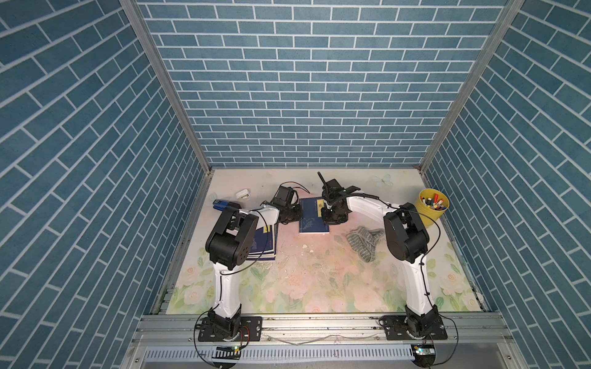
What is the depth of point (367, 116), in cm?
103.0
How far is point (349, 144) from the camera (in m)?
1.156
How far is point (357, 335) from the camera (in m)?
0.742
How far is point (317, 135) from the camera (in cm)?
111.2
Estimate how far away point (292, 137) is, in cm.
111.7
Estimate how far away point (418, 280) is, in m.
0.611
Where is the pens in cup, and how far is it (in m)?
(434, 203), 0.960 m
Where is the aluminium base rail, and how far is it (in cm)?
(169, 331), 76.2 cm
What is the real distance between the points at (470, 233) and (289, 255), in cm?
74.7
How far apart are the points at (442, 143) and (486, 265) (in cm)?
57.5
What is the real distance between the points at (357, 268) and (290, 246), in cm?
28.3
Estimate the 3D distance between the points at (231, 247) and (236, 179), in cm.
70.9
